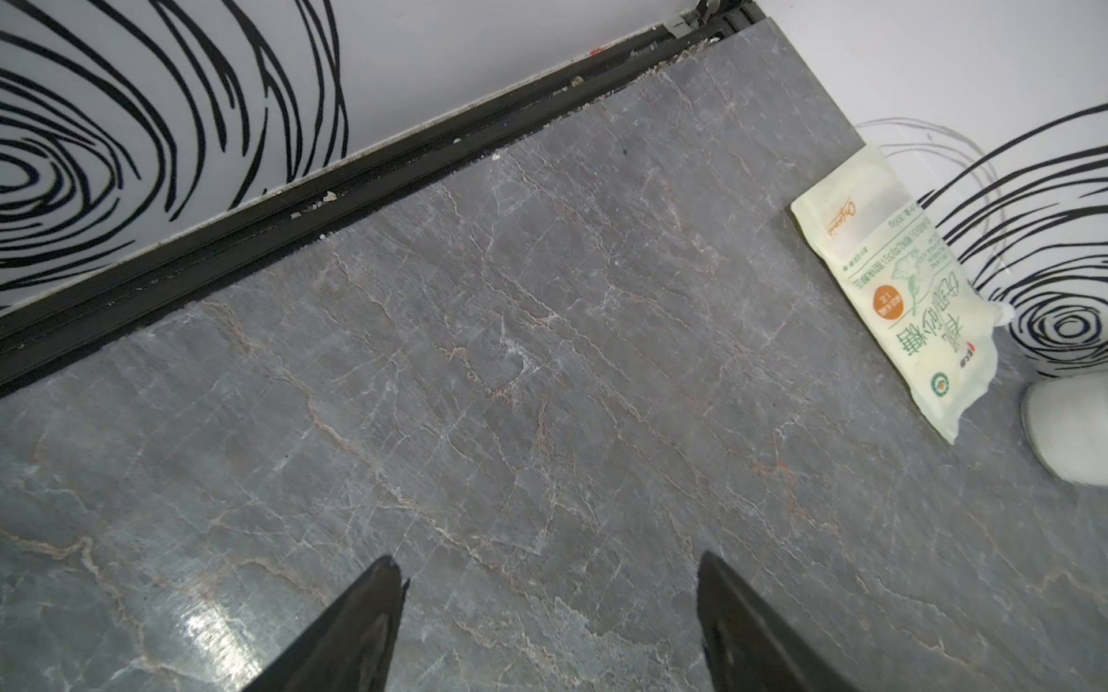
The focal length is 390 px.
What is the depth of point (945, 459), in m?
0.29
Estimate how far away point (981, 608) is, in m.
0.27
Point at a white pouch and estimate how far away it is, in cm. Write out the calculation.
Position in the image: (898, 272)
Opposite edges: (825, 178), (987, 387)
Size in the image = sqrt((987 - 825)^2 + (387 - 178)^2) = 264 px
Actual size ≈ 20.7 cm
Depth = focal length * actual size / size in the image = 390 * 20.7 / 264 = 30.6 cm
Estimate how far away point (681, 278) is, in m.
0.26
